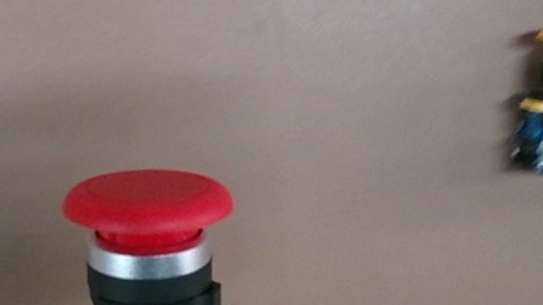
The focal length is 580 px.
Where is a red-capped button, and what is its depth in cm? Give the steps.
Location: (145, 212)
Edges: (64, 212), (229, 212)
Apparent size = 229 - 64 = 165 px
Real size: about 3.8 cm
Distance from the camera = focal length * real size / apparent size = 580 * 3.8 / 165 = 13.4 cm
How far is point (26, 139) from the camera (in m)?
0.321
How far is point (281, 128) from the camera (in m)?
0.323
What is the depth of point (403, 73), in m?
0.318
